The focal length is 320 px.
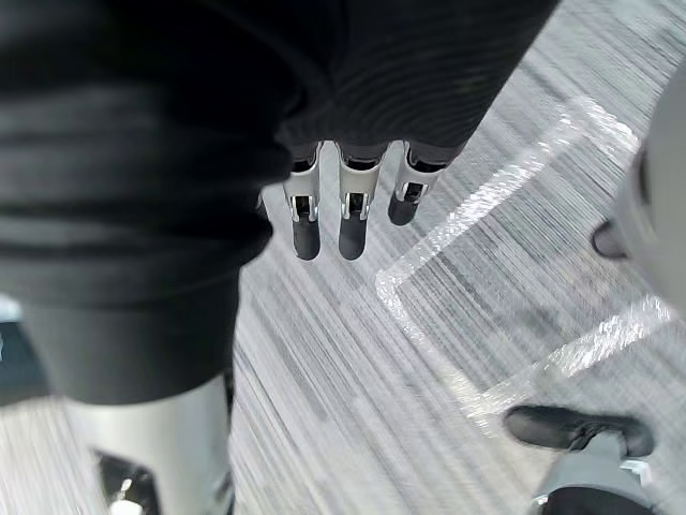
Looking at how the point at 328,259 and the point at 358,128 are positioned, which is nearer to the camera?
the point at 358,128

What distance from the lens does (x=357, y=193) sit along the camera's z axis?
0.146 metres

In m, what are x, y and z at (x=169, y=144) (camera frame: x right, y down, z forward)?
(-0.022, -0.017, 0.043)

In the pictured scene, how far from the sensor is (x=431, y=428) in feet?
1.919

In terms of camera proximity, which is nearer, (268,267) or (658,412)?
(658,412)

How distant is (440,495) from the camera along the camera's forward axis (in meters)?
0.581

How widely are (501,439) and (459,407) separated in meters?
0.076

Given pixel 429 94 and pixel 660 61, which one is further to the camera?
pixel 660 61

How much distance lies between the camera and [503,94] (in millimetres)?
525

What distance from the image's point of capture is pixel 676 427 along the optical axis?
1.384 feet

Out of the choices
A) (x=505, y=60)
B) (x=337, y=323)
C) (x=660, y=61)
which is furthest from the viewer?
(x=337, y=323)

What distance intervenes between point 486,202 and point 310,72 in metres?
0.554

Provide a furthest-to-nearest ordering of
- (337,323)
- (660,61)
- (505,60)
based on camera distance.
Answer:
1. (337,323)
2. (660,61)
3. (505,60)

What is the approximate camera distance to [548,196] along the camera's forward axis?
0.498m

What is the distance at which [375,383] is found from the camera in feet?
2.100

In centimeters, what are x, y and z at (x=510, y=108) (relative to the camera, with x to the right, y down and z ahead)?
(28.4, -25.8, 52.0)

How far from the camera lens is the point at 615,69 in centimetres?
45.3

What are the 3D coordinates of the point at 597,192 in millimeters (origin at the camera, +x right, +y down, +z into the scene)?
(382, -111, 468)

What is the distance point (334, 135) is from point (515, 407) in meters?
0.586

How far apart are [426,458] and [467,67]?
2.198 ft

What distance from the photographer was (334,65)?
0.189 ft

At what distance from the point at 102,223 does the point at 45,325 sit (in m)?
0.020

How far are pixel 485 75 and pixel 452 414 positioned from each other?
607 mm
